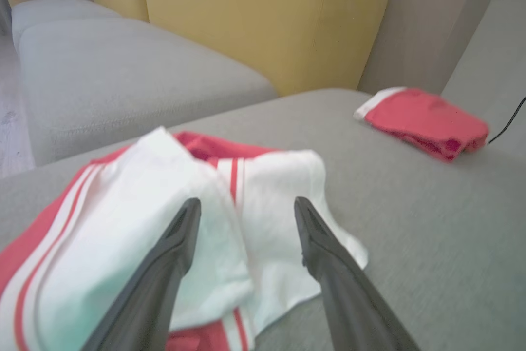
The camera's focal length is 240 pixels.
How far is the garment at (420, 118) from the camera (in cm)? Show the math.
Actual size: about 17.0 cm
Edge pixels: (374, 95), (480, 148)
Size in the image = sqrt((480 - 374)^2 + (148 - 95)^2) = 119 px
Distance from the camera = focal length * actual size / size in the image = 240 * 17.0 / 119 = 34.3 cm
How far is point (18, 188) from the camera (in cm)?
22.0
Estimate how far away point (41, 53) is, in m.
0.63
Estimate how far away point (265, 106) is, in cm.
41.8
